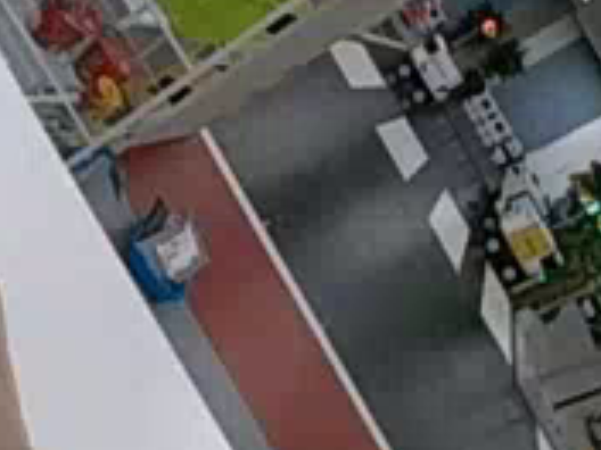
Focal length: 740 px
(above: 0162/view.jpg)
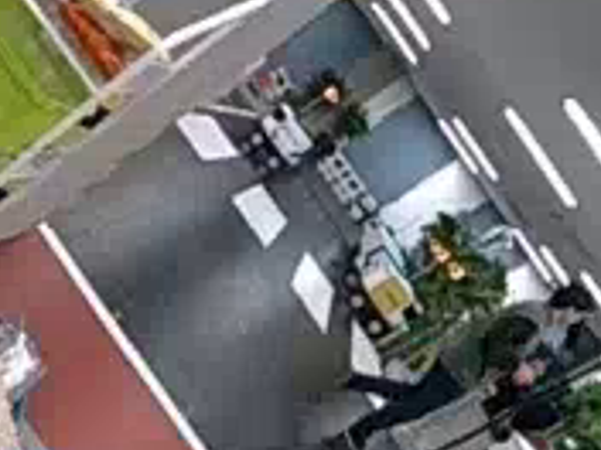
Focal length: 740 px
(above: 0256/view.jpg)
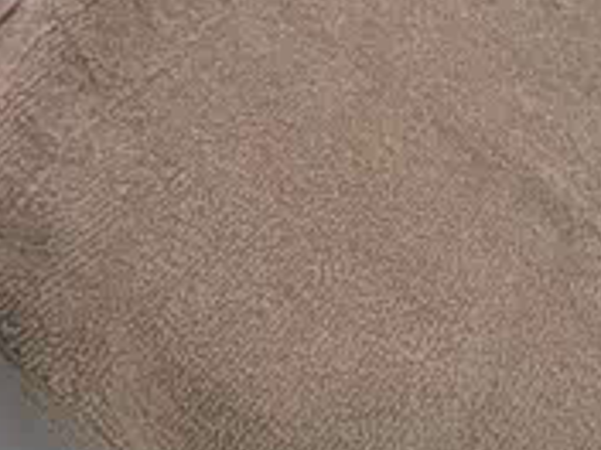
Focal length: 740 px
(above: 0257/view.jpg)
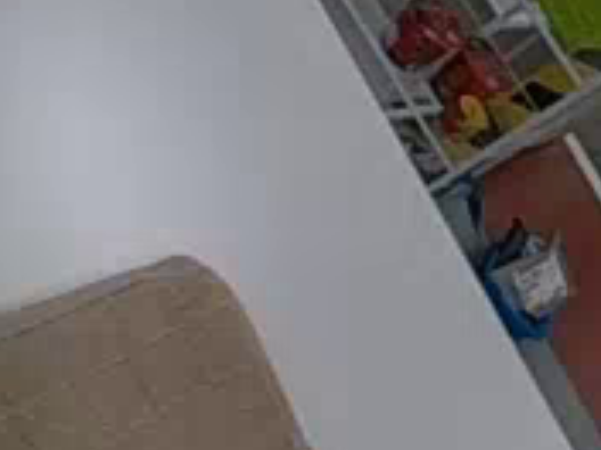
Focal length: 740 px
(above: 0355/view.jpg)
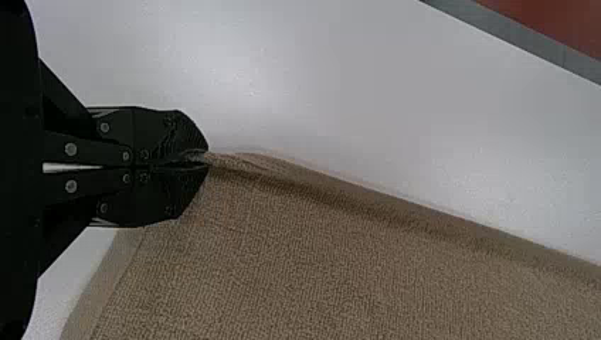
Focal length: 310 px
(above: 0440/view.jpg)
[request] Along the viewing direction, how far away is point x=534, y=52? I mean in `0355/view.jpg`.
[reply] 1.99 m.
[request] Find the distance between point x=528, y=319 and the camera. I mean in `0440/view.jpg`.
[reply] 0.22 m.
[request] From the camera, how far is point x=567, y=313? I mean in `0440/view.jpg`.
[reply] 0.22 m.
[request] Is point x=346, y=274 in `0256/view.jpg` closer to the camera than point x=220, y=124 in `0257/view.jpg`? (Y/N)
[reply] N.
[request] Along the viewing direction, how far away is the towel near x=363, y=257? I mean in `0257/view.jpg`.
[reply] 0.24 m.
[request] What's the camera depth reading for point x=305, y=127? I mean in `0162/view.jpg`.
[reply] 4.73 m.
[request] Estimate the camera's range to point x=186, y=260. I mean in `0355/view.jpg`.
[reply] 0.36 m.
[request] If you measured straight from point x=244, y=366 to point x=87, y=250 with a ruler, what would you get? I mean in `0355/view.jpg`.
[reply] 0.09 m.
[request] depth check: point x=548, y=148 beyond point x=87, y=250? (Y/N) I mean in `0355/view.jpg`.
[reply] Y.
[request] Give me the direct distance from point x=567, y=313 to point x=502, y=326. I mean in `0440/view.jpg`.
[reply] 0.05 m.
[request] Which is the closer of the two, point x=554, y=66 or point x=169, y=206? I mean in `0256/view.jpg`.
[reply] Point x=169, y=206.
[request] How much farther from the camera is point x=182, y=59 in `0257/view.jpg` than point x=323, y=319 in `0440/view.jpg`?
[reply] 0.06 m.
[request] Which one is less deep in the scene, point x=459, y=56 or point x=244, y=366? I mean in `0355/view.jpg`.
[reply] Point x=244, y=366.
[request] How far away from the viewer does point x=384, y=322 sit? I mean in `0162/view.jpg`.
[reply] 4.17 m.
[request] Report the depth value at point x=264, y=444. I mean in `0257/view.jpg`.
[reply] 0.21 m.
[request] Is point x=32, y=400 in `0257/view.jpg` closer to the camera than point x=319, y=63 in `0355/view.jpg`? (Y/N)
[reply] Y.
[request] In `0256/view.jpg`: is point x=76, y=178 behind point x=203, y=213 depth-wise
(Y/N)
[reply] N.
